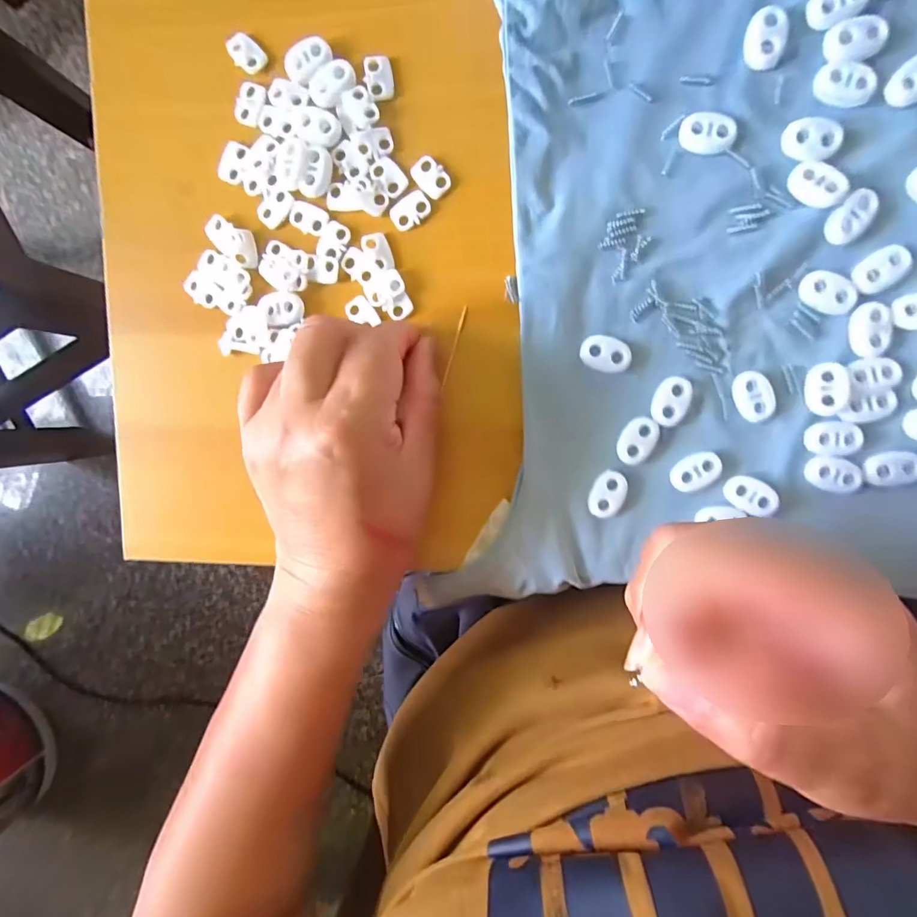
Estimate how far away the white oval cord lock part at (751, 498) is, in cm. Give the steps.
Edges: (727, 480), (777, 511)
Real size: about 2.6 cm
Size in the image = sqrt((777 - 727)^2 + (511 - 480)^2) = 59 px
Focal length: about 480 px
Distance from the camera = focal length * real size / size in the image = 480 * 2.6 / 59 = 21.2 cm
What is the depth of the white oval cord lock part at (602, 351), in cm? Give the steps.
Edges: (579, 354), (632, 354)
Real size: about 2.4 cm
Size in the image = 632 - 579 = 53 px
Distance from the camera = focal length * real size / size in the image = 480 * 2.4 / 53 = 21.7 cm
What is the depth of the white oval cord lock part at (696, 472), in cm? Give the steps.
Edges: (670, 482), (721, 462)
Real size: about 2.5 cm
Size in the image = sqrt((721 - 670)^2 + (482 - 462)^2) = 55 px
Distance from the camera = focal length * real size / size in the image = 480 * 2.5 / 55 = 21.8 cm
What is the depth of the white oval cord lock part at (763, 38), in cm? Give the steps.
Edges: (775, 6), (756, 71)
Real size: about 2.8 cm
Size in the image = sqrt((775 - 756)^2 + (71 - 6)^2) = 68 px
Distance from the camera = focal length * real size / size in the image = 480 * 2.8 / 68 = 19.8 cm
